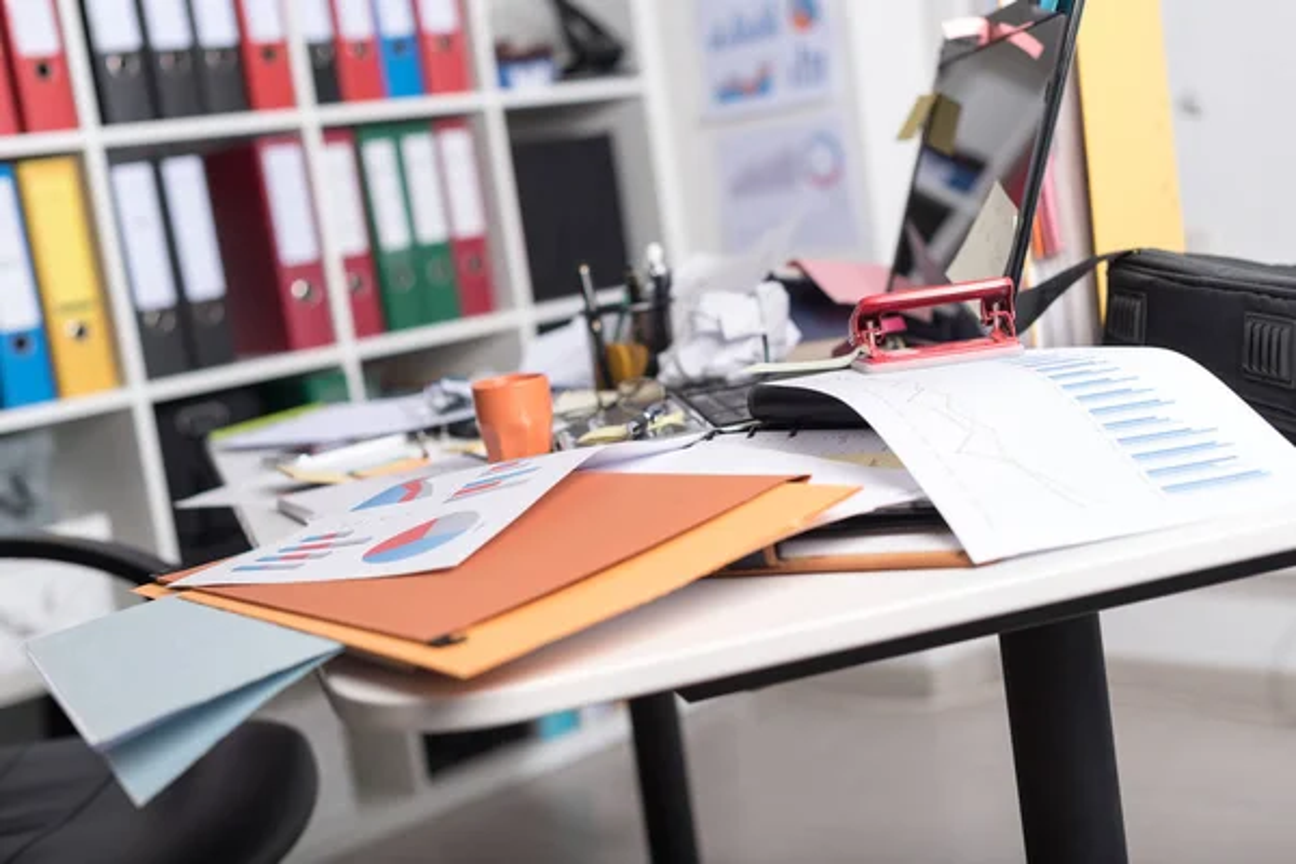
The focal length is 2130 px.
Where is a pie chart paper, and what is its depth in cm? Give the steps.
Location: (400, 530)
Edges: (176, 586), (595, 448)
Apparent size = sqrt((595 - 176)^2 + (586 - 448)^2) = 441 px
Physical size ≈ 21.9 cm
Depth = focal length * physical size / apparent size = 2130 * 21.9 / 441 = 105.8 cm
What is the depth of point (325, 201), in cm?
225.0
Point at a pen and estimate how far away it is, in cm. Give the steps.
Location: (595, 327)
Edges: (584, 264), (605, 385)
Apparent size = sqrt((605 - 584)^2 + (385 - 264)^2) = 123 px
Physical size ≈ 9.4 cm
Depth = focal length * physical size / apparent size = 2130 * 9.4 / 123 = 162.8 cm
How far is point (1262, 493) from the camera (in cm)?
94.0
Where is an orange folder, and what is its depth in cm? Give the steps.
Location: (571, 601)
Edges: (143, 595), (849, 491)
Apparent size = sqrt((849 - 143)^2 + (595 - 491)^2) = 714 px
Physical size ≈ 30.7 cm
Depth = focal length * physical size / apparent size = 2130 * 30.7 / 714 = 91.6 cm
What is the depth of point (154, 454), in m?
2.14
